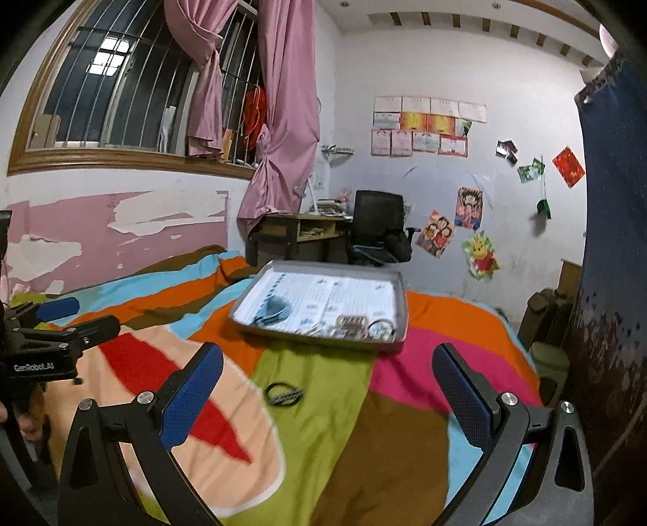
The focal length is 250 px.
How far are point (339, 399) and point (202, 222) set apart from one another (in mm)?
1185

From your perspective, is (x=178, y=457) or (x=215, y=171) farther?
(x=215, y=171)

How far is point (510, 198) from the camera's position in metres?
1.70

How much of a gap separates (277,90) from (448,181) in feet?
5.36

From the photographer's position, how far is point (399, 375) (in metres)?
0.39

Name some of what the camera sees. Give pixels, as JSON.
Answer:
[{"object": "bracelet", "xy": [284, 393]}]

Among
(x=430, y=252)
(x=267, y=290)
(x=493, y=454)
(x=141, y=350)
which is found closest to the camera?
(x=493, y=454)

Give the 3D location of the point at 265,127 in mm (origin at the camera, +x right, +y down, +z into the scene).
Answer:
(-416, -1009, 1482)

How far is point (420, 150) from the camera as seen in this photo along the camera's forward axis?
2008 millimetres

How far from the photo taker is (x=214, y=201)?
126.0cm

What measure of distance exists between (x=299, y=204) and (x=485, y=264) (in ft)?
5.71

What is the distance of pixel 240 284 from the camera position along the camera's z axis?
760mm

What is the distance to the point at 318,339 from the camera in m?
0.43

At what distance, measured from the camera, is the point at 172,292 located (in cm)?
84.1

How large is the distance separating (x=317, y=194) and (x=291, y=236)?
107.8 cm

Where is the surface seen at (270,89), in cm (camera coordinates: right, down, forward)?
(-38.1, -127.2, 134.7)

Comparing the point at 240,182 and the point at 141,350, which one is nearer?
the point at 141,350

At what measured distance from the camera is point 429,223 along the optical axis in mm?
2104
